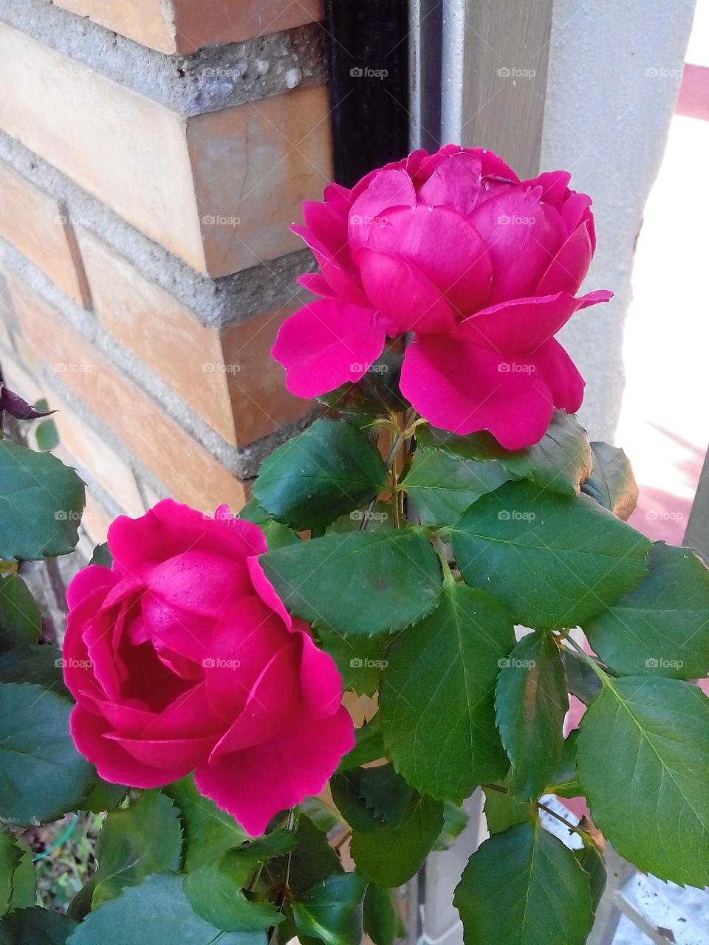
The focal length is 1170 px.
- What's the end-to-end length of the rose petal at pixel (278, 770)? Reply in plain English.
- Around 39 millimetres long.
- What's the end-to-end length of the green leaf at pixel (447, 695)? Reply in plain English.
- Around 59 millimetres long.
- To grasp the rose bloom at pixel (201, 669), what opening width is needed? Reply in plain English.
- roughly 82 millimetres
